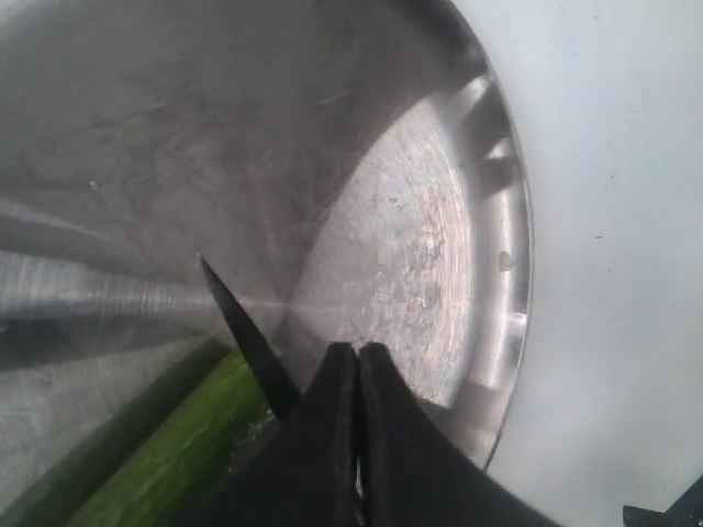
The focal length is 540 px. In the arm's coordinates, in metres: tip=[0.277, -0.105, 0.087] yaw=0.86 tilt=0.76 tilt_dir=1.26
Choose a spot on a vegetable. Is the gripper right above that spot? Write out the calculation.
Vegetable: at (188, 440)
Where the gripper would land: (209, 325)
Error right in the picture ≈ -0.016 m
Error up in the picture ≈ -0.026 m
Picture right, in the arm's axes = (cos(yaw), sin(yaw)) = (cos(0.86), sin(0.86)) = (0.652, 0.758)
Picture up, in the arm's axes = (-sin(yaw), cos(yaw)) = (-0.758, 0.652)
Move = error right * picture right + error up * picture up = -0.016 * (0.652, 0.758) + (-0.026) * (-0.758, 0.652) = (0.009, -0.029) m
New position = tip + move = (0.277, -0.105) + (0.009, -0.029) = (0.286, -0.134) m
Length of the move = sqrt(0.009^2 + (-0.029)^2) = 0.030 m
Lined up (within 0.02 m)? 0.030 >= 0.02, so no
